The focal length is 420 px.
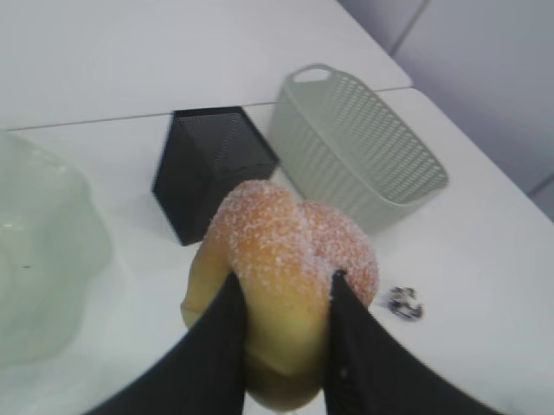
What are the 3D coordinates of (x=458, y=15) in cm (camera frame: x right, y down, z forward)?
(35.9, -35.3, 85.4)

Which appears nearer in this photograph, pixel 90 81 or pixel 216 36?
pixel 90 81

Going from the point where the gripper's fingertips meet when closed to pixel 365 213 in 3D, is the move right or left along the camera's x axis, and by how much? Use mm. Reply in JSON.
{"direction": "right", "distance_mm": 92}

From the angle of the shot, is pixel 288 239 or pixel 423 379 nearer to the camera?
pixel 423 379

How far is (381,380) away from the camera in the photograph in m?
0.070

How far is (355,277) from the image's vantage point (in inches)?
4.62

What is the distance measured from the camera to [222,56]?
2.085 feet

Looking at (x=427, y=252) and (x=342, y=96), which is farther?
(x=342, y=96)

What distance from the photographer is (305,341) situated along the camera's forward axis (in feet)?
0.308

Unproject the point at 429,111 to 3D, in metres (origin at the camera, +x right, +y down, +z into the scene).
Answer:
(0.290, -0.155, 0.816)

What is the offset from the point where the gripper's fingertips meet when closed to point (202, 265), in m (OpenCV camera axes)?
(-0.024, -0.010, 0.004)

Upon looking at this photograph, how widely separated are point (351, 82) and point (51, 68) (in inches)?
14.55

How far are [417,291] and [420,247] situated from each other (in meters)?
0.072

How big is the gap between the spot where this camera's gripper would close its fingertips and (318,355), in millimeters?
25

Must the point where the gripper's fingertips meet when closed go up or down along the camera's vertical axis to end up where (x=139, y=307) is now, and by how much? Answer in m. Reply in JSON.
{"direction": "down", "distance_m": 0.063}

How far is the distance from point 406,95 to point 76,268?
2.227 feet

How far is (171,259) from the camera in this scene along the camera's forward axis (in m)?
0.394

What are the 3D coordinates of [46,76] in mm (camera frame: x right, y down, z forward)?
(-251, -127, 466)

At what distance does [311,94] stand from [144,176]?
0.251 metres

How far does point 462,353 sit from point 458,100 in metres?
0.605

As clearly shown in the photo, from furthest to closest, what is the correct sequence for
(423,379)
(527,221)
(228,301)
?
1. (527,221)
2. (228,301)
3. (423,379)

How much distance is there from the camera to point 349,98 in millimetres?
599

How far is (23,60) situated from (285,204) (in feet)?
1.541

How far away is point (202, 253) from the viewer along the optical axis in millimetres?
126

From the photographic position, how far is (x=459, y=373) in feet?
1.484

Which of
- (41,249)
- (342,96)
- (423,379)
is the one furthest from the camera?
(342,96)

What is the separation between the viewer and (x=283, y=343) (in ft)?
0.308
